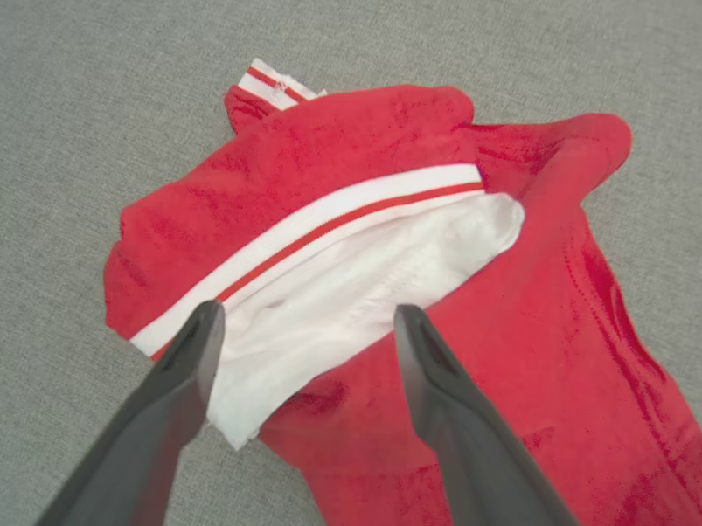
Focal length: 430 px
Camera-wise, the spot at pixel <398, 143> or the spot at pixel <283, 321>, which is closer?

The spot at pixel <283, 321> is closer to the camera.

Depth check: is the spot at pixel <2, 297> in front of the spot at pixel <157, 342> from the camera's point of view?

no

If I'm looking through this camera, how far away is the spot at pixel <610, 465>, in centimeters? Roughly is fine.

Depth: 19 cm.

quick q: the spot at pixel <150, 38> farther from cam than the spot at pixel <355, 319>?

yes

